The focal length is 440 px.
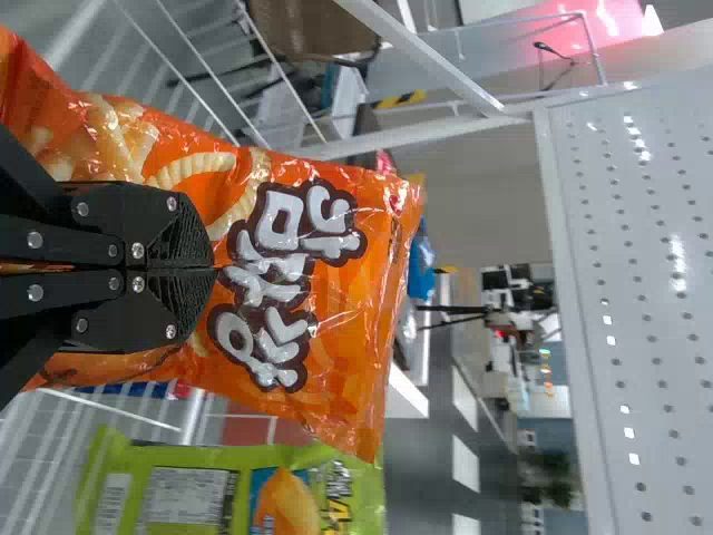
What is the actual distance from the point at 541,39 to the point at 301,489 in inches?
92.65

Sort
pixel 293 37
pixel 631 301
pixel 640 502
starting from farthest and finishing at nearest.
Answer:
1. pixel 293 37
2. pixel 631 301
3. pixel 640 502

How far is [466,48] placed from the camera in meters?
2.21

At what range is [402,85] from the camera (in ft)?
7.99

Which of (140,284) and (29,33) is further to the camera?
(29,33)

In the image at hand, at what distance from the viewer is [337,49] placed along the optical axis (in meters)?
1.87

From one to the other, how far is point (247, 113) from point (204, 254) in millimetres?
2209

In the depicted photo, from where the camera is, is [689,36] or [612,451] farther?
[689,36]

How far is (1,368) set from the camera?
3.55 inches

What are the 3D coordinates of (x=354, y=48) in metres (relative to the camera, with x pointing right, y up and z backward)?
(-0.029, 0.929, -1.871)

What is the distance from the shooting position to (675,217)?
34.1 centimetres

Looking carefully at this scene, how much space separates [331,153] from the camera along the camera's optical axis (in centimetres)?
54.8

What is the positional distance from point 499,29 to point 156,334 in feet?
8.08

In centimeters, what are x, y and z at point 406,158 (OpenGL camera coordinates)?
(20.7, 49.5, -204.5)

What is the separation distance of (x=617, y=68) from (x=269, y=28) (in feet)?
4.97

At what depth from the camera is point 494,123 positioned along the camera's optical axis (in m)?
0.47

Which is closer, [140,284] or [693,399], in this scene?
[140,284]

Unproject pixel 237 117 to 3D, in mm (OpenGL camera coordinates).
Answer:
(-603, 721, -2136)

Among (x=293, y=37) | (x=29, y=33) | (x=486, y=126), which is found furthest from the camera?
(x=293, y=37)

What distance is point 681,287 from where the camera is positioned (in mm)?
315

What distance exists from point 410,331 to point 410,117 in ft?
3.53

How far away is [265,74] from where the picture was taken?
233.3 centimetres

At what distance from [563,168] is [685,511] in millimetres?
278
